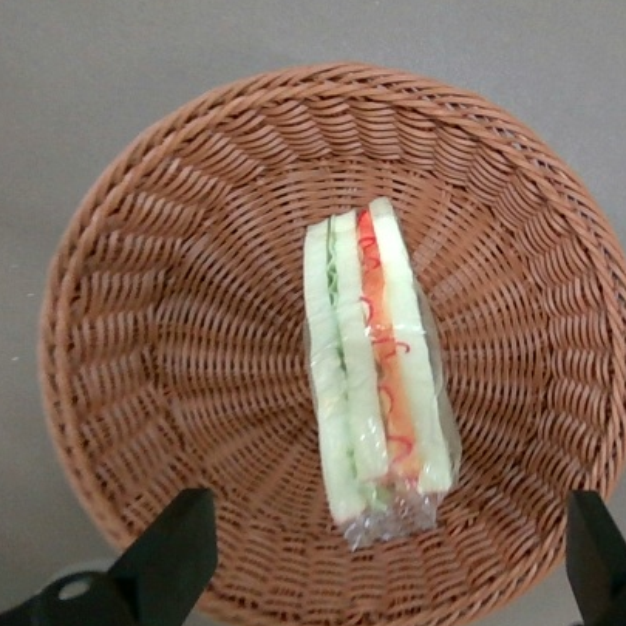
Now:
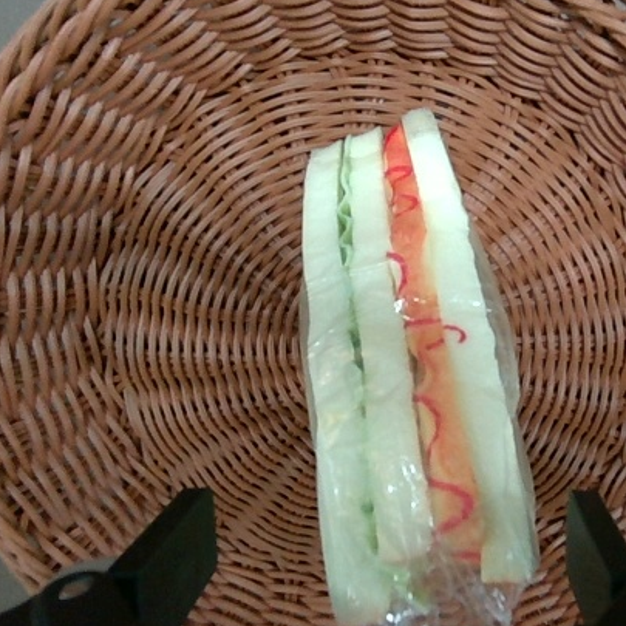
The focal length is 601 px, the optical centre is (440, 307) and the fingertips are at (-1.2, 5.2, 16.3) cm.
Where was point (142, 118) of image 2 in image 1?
[189, 205]
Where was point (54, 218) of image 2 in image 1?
[128, 276]
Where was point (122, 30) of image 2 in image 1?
[182, 153]
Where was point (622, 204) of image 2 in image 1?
[526, 255]
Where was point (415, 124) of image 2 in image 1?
[377, 209]
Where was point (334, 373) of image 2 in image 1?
[328, 373]
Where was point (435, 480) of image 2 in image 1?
[391, 435]
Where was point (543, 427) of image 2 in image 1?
[478, 416]
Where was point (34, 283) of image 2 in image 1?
[114, 322]
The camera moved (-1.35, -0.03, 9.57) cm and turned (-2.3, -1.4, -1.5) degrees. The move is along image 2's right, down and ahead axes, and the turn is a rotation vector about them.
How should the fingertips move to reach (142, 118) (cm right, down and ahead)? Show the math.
Same point in image 1: (189, 205)
Lens distortion: small
Corrected for the turn = (189, 205) rotated by (2.3, 1.4, 1.5) degrees = (207, 175)
Disparity in x = 207 - 142 = 65 px
Pixels from centre = 207 - 440 = -233 px
Depth = (focal length · move right - pixels from centre · move ahead) / disparity = (601 · (-1.35) - (-233) · 9.57) / 65 = (-811.35 - (-2229.81)) / 65 = 1418.46 / 65 = 21.8 cm
Right of the camera = (x - centre x) · depth / focal length = (142 - 440) · 21.8 / 601 = -10.8 cm
Down from the camera = (y - centre y) · depth / focal length = (118 - 307) · 21.8 / 601 = -6.9 cm
From the fingertips = (right, down, depth) - fingertips = (-10.8, -6.9, 21.8) - (-1.2, 5.2, 16.3) = (-9.6, -12.1, 5.5) cm
Between the fingers? no
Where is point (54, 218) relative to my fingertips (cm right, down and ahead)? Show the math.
Same point in image 1: (128, 276)
Lens distortion: small
Corrected for the turn = (128, 276) rotated by (2.3, 1.4, 1.5) degrees = (147, 244)
Disparity in x = 147 - 54 = 93 px
Pixels from centre = 147 - 440 = -293 px
Depth = (focal length · move right - pixels from centre · move ahead) / disparity = (601 · (-1.35) - (-293) · 9.57) / 93 = (-811.35 - (-2804.01)) / 93 = 1992.66 / 93 = 21.4 cm
Right of the camera = (x - centre x) · depth / focal length = (54 - 440) · 21.4 / 601 = -13.7 cm
Down from the camera = (y - centre y) · depth / focal length = (218 - 307) · 21.4 / 601 = -3.2 cm
From the fingertips = (right, down, depth) - fingertips = (-13.7, -3.2, 21.4) - (-1.2, 5.2, 16.3) = (-12.5, -8.4, 5.1) cm
Between the fingers? no
